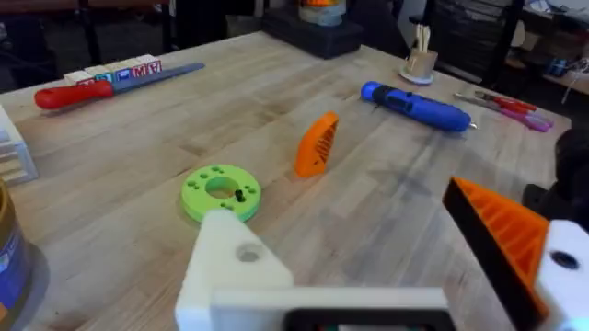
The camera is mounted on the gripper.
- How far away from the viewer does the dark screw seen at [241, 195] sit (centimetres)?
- I'd say 37.6 cm.
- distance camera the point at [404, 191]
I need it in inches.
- 18.2 in or so.
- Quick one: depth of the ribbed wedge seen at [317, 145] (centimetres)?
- Estimated at 42.6 cm.
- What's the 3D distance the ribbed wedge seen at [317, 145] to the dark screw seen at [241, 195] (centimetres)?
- They're about 11.8 cm apart.
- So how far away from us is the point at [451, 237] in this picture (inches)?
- Somewhere near 16.0 in.
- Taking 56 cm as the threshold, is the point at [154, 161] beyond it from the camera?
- No
